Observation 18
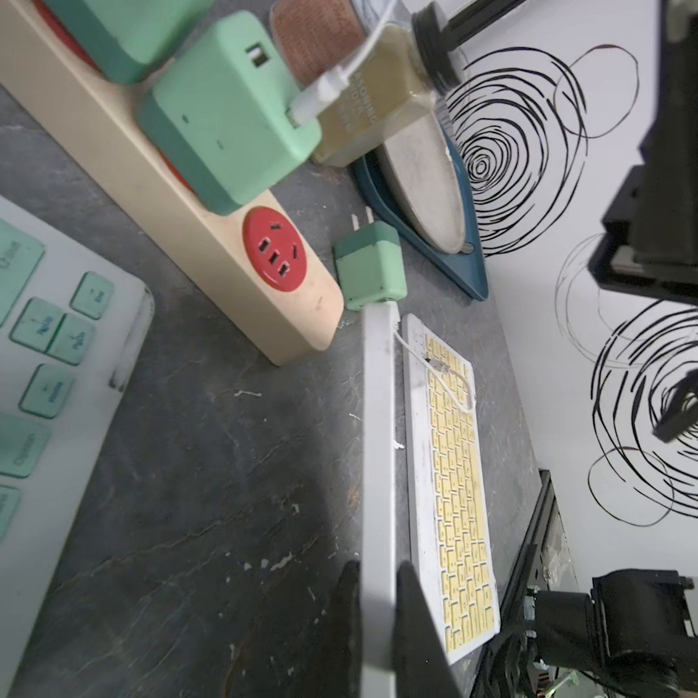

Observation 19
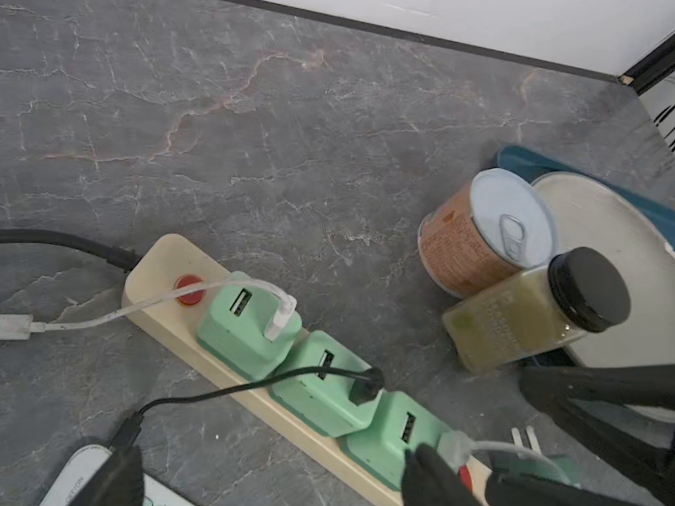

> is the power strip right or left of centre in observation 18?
left
